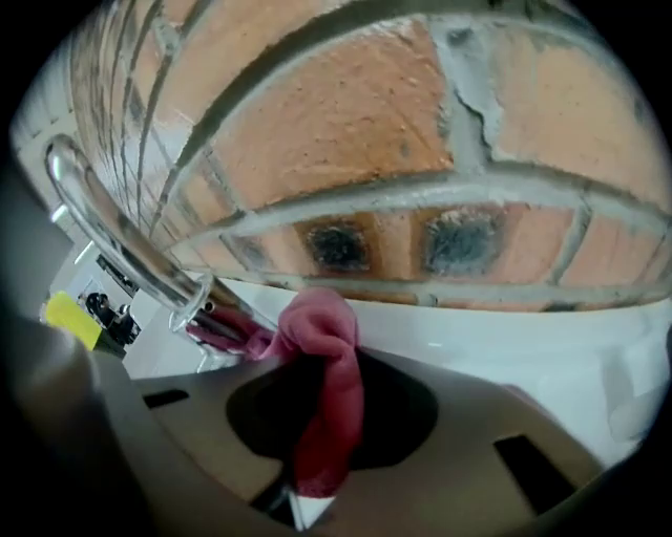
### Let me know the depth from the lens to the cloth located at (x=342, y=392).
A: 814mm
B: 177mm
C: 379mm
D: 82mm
D

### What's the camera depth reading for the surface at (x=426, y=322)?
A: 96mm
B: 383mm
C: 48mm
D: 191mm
A

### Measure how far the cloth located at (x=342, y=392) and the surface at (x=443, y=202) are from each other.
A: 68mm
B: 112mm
B

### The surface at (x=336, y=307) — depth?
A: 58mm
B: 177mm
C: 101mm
C

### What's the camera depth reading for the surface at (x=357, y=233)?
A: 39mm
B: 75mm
B

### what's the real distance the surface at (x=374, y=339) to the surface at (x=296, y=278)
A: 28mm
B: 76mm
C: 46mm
B

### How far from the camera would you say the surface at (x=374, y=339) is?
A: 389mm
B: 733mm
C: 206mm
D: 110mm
D

